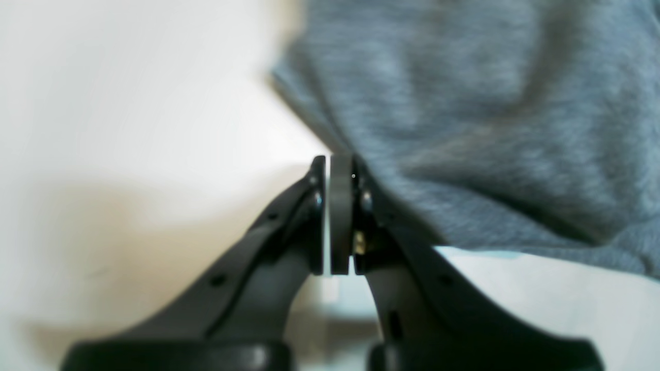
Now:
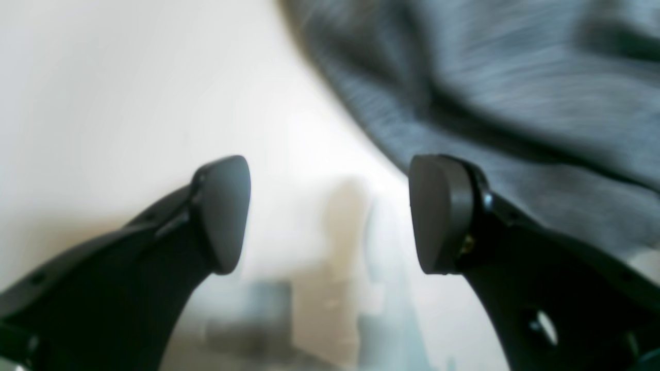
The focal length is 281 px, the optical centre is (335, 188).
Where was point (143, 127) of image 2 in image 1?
[41, 253]
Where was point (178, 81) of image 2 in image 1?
[78, 195]
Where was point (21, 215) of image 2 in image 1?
out of view
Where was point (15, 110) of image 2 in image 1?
out of view
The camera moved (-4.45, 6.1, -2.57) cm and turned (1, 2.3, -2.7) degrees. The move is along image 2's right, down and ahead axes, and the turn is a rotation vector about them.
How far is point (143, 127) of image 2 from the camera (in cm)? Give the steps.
Same point in image 1: (41, 253)
Lens distortion: too large to triangulate
Depth ≈ 15.4 cm
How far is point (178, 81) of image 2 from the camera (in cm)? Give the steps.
Same point in image 1: (78, 195)
Lens distortion: small
Corrected for the turn = (78, 195) rotated by (-1, -2.3, 2.7) degrees = (56, 187)
Disparity in x = 56 − 178 = -122 px
Pixels from centre = 56 − 335 = -279 px
Depth = (focal length × move right − pixels from centre × move ahead) ÷ disparity = (281 × (-4.45) − (-279) × (-2.57)) ÷ (-122) = (-1250.45 − 717.03) ÷ (-122) = -1967.48 ÷ (-122) = 16.1 cm
